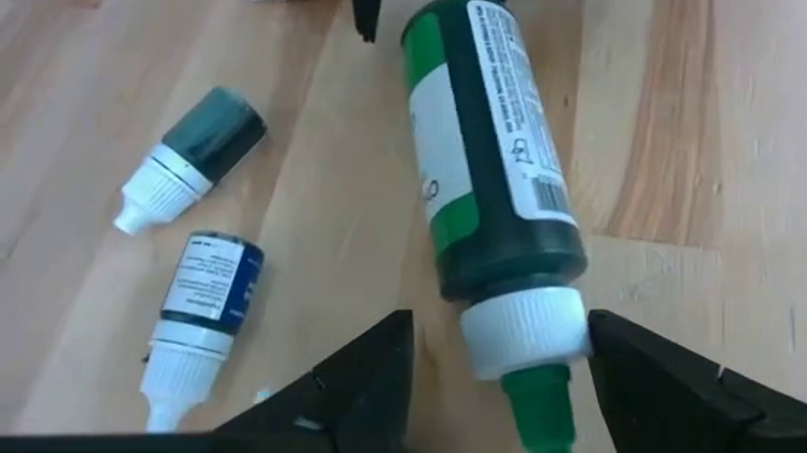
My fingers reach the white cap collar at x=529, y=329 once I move 0.2 centimetres right, 0.8 centimetres up and 1.2 centimetres back.
